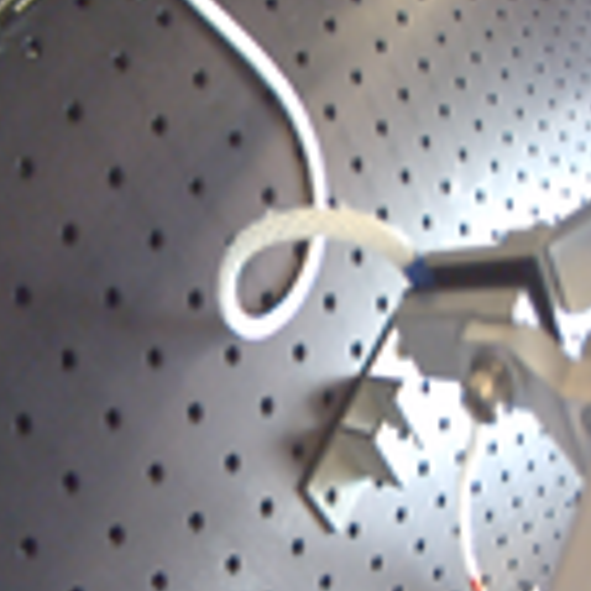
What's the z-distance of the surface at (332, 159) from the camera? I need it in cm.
~25.8 cm
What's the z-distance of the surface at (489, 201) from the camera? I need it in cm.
~33.3 cm
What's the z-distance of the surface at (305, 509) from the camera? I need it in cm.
~25.0 cm
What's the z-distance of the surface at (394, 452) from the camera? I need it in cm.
~24.3 cm
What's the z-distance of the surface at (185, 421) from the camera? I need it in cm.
~21.4 cm
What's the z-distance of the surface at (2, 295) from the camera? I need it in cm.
~17.3 cm
